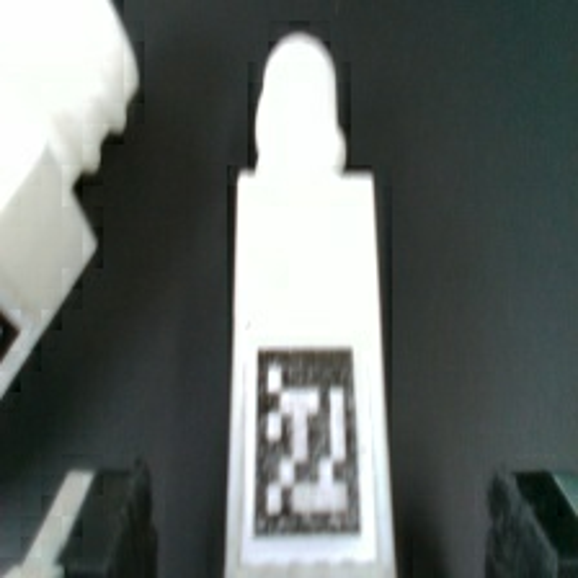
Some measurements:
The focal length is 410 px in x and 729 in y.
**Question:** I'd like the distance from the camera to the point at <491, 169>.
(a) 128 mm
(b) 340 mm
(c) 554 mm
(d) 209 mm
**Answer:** (a)

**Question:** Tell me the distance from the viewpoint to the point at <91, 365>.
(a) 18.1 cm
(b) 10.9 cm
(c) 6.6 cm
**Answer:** (b)

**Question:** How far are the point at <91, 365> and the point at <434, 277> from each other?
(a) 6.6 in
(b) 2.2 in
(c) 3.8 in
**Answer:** (c)

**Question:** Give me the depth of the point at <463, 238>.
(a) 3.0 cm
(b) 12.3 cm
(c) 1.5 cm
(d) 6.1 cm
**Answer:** (b)

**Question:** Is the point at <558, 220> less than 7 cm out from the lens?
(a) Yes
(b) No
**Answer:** (b)

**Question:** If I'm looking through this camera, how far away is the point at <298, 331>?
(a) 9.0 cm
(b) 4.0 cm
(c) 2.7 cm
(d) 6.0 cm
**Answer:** (a)

